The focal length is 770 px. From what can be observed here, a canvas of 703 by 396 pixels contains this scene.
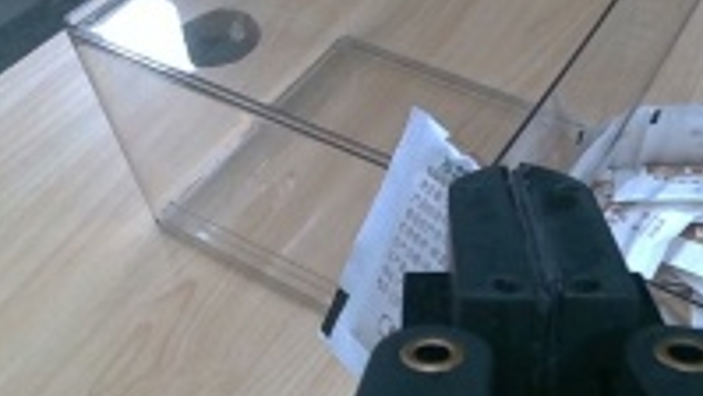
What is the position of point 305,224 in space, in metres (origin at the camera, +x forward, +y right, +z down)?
(0.275, -0.015, 0.009)

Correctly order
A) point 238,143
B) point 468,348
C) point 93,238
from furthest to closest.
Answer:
point 93,238 > point 238,143 > point 468,348

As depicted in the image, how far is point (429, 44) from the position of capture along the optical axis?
39.9cm

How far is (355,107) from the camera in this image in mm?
395

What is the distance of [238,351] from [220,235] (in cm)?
4.8

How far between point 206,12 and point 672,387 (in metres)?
0.29

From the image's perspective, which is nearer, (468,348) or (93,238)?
(468,348)

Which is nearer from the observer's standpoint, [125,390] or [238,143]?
[238,143]

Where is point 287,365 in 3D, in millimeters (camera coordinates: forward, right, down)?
(302, -24, 65)

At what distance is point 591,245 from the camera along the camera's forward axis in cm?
8.7

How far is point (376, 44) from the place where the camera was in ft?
1.38

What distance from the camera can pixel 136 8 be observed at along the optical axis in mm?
292

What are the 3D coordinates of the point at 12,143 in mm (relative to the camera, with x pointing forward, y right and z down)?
(401, -167, -27)

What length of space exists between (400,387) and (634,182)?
0.768ft

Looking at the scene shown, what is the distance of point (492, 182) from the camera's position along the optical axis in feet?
0.37

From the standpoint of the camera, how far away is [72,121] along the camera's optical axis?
1.340 ft

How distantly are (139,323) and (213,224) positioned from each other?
0.164 ft

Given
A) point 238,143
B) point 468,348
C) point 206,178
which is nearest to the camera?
point 468,348

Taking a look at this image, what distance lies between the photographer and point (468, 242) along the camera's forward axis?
90 mm

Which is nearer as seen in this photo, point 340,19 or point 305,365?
point 305,365

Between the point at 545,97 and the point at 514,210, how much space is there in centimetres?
14.3

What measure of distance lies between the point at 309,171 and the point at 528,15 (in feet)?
0.53

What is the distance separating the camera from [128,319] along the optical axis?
32.4cm
